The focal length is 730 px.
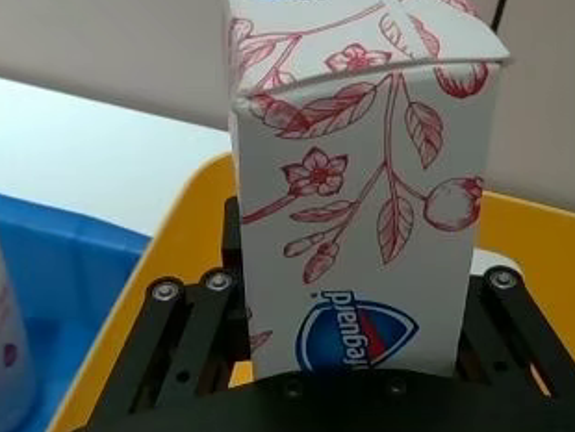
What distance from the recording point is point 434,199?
4.41 inches

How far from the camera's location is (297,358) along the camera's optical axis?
0.131 m

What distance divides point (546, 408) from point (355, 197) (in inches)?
1.85

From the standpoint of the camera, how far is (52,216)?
29.8cm

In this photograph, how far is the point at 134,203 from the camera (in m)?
0.417

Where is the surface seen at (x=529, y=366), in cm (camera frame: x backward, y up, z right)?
(-14.2, -2.8, 4.6)

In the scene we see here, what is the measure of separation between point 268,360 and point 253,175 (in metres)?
0.040

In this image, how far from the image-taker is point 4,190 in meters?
0.417

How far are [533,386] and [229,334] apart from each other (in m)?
0.059

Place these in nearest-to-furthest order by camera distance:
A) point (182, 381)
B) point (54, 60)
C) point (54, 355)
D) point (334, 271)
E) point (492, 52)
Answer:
point (492, 52) → point (334, 271) → point (182, 381) → point (54, 355) → point (54, 60)

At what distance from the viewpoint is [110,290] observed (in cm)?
31.7

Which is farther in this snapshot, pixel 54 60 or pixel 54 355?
pixel 54 60

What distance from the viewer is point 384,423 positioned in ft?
0.390

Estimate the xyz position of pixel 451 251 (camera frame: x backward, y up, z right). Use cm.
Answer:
(-11.9, -0.6, 2.7)

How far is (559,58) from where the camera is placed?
15.25 inches

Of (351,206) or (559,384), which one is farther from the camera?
(559,384)

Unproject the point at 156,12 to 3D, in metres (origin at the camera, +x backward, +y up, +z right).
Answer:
(-0.430, 0.123, -0.079)

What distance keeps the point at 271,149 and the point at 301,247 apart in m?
0.020

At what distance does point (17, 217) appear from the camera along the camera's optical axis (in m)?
0.296

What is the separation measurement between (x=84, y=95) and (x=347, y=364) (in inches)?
15.67

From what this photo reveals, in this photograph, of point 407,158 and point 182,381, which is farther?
point 182,381

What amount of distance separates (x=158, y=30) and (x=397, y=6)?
352 millimetres

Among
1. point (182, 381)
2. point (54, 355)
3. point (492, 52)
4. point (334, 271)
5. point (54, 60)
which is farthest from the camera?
point (54, 60)
